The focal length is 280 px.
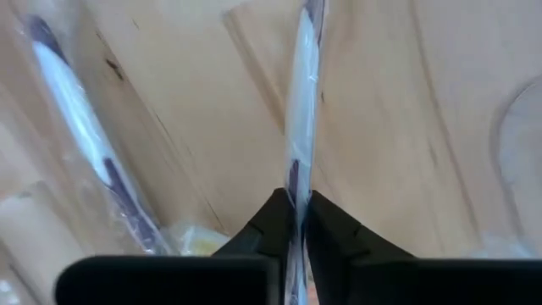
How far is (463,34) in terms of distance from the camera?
12.0 centimetres

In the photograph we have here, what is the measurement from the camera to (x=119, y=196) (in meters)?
0.133

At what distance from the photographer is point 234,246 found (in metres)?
0.063

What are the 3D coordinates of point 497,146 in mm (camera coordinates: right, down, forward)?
(109, -3, 131)

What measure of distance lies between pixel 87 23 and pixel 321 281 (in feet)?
0.446

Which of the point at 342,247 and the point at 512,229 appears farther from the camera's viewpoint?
the point at 512,229

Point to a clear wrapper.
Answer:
(304, 94)

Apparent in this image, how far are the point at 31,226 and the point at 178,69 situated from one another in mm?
108

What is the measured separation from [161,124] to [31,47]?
0.062m

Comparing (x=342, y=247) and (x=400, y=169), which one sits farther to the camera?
(x=400, y=169)

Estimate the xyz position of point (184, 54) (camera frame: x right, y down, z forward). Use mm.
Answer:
(-38, -43, 120)

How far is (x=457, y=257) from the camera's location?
144mm

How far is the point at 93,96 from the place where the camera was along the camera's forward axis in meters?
0.123

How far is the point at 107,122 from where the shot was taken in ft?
0.411

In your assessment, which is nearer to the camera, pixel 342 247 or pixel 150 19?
pixel 342 247

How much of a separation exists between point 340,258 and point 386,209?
0.085 m

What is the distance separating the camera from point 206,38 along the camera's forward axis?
0.119 m

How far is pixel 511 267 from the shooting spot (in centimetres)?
3.4
